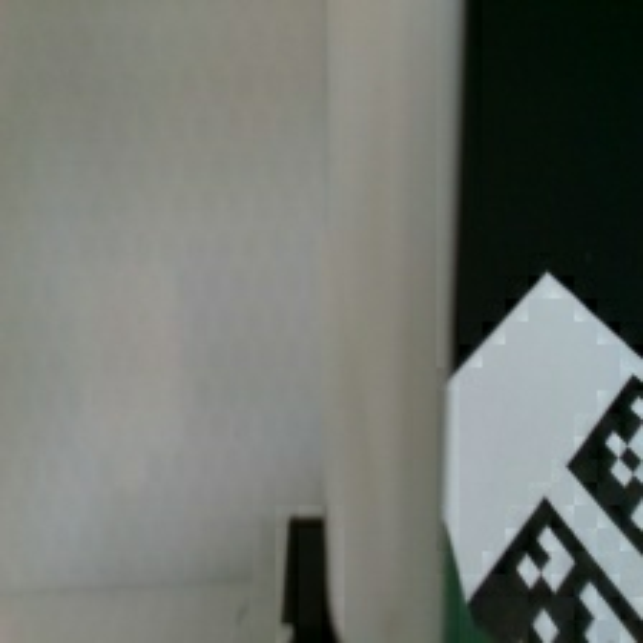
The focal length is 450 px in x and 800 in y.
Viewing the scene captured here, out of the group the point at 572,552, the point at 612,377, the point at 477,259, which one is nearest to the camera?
the point at 572,552

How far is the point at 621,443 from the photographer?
0.633 feet

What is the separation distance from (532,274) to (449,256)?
45 millimetres

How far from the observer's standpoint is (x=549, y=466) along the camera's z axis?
193 mm

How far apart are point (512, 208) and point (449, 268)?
0.052 m

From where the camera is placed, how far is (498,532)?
182mm

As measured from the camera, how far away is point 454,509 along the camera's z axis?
0.624 ft

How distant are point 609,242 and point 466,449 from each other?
0.122 metres

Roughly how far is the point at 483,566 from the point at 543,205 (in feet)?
0.513

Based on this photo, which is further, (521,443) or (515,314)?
(515,314)

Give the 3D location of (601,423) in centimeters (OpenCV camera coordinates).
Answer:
(12.0, 2.6, 19.9)

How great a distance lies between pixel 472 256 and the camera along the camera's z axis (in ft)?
0.873

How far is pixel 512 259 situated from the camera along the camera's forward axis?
0.260 m

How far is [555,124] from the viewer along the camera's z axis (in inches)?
12.60

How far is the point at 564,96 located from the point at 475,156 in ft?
0.264

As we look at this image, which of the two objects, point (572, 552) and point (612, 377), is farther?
point (612, 377)

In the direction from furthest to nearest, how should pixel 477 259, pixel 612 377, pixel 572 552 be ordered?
pixel 477 259 → pixel 612 377 → pixel 572 552

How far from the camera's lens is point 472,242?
27.2 centimetres

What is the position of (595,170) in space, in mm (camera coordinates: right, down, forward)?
(170, -52, 288)

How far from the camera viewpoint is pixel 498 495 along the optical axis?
0.624ft

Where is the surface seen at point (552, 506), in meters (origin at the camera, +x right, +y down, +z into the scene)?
(0.091, 0.043, 0.184)

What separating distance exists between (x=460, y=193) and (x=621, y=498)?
14.9 centimetres
